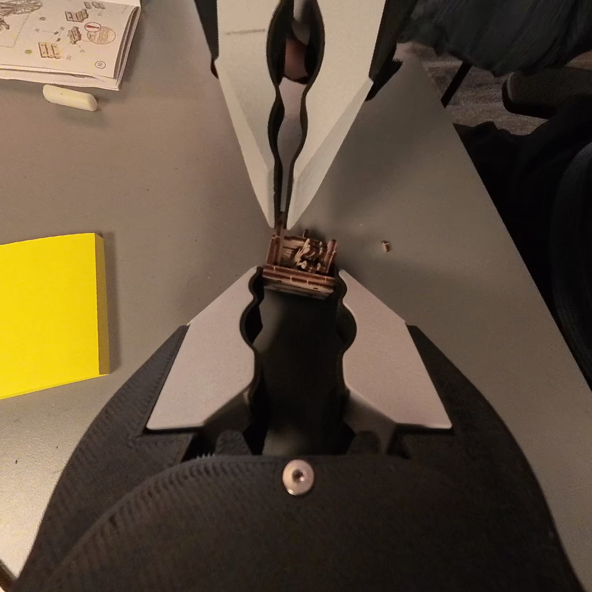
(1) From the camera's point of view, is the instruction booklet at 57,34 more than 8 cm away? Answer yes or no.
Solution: Yes.
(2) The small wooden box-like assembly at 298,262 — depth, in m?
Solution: 0.133 m.
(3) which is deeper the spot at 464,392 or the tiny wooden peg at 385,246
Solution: The tiny wooden peg at 385,246.
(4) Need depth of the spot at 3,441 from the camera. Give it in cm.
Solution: 11.9 cm.
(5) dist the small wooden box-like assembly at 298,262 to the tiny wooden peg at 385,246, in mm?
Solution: 66 mm.
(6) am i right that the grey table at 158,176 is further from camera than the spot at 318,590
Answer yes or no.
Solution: Yes.
